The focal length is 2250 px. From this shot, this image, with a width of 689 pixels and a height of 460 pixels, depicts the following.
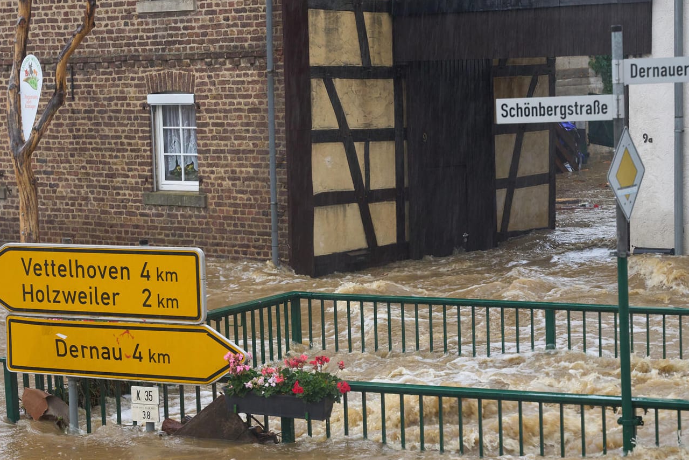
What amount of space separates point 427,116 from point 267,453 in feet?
67.5

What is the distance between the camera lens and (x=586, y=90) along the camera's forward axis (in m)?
63.6

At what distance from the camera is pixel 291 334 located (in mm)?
22116

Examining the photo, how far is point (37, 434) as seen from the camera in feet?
54.8

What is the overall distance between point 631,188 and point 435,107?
875 inches

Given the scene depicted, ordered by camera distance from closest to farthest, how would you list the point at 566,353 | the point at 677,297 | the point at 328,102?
the point at 566,353 → the point at 677,297 → the point at 328,102

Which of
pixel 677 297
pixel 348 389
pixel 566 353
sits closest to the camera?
pixel 348 389

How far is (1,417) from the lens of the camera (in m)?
18.1

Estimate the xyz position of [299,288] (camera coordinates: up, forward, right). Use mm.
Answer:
(-781, 30055, -601)

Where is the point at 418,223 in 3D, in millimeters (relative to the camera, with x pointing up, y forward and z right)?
(106, 35289, 1161)

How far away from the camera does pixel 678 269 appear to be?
28.6 metres

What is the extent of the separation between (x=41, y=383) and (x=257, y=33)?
1459 cm

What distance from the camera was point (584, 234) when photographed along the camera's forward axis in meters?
40.2

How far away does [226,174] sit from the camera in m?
32.9

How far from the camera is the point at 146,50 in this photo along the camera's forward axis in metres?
33.8

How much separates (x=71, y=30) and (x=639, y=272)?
1057 centimetres

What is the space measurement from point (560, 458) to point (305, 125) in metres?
17.2

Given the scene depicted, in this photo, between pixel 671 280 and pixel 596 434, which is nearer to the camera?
pixel 596 434

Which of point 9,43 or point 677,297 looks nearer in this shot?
point 677,297

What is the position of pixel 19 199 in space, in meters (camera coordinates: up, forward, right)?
(0.47, 34.89, -5.04)

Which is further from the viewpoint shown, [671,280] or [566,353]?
[671,280]

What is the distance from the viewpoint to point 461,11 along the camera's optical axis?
108 feet

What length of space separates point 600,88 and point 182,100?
32.1m
